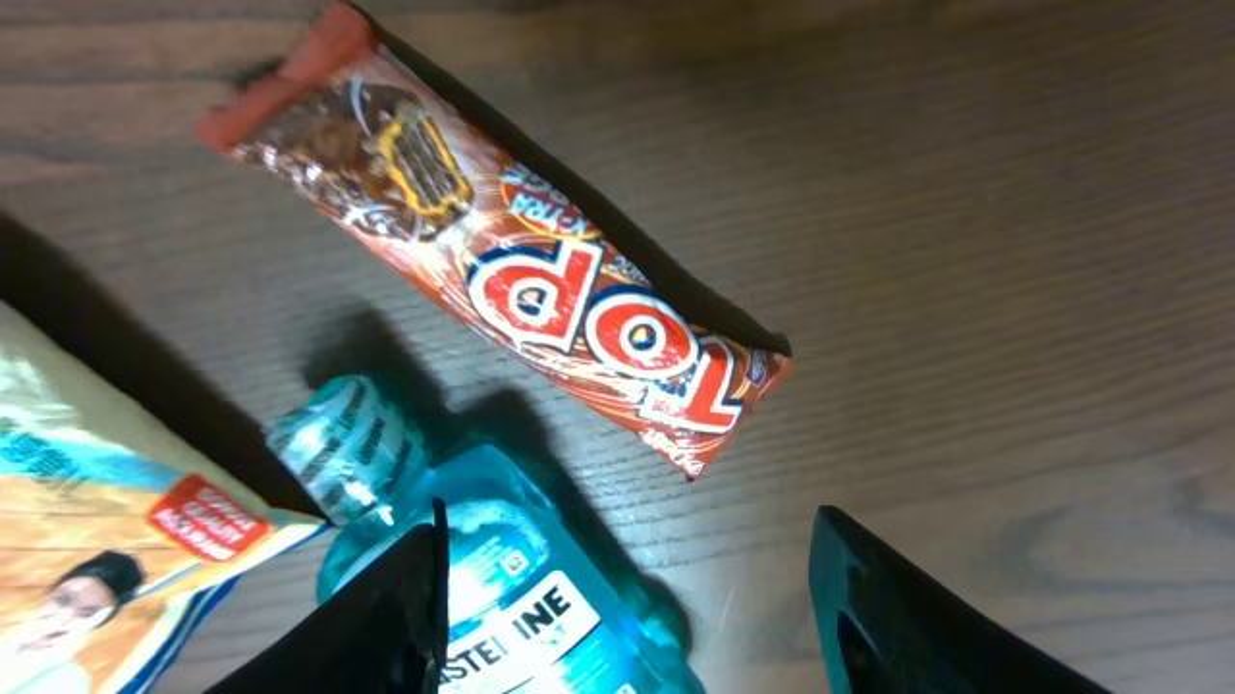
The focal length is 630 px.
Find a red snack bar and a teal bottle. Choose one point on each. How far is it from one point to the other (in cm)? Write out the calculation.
Red snack bar: at (340, 122), depth ≈ 16.0 cm
Teal bottle: at (560, 629), depth ≈ 18.5 cm
Offset across the image ≈ 15.2 cm
Depth offset = 18.5 − 16.0 = 2.5 cm
Straight-line distance = √(offset across the image² + depth offset²) = √(15.2² + 2.5²) = 15.4 cm
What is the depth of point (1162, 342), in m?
0.23
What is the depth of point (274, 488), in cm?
20.2
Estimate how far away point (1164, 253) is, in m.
0.22
